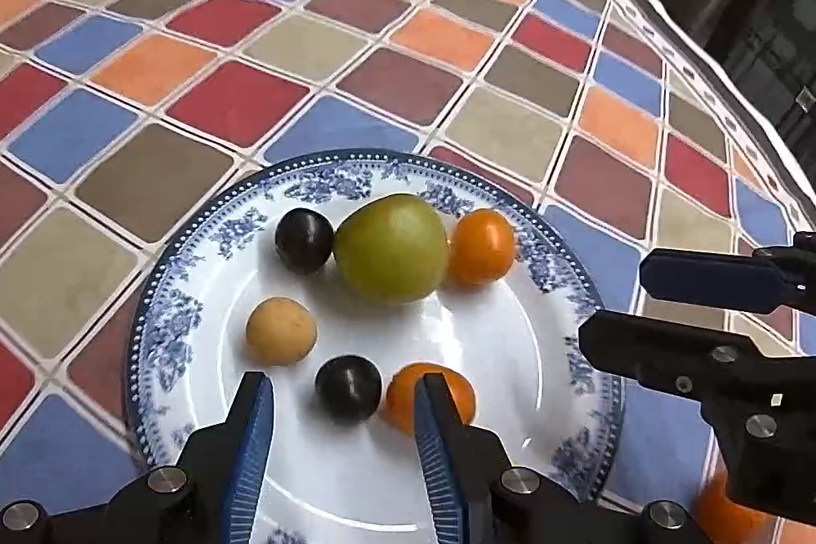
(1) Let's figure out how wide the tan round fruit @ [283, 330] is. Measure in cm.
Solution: ~2.8 centimetres
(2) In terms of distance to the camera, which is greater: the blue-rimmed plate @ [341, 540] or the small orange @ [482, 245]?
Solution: the small orange
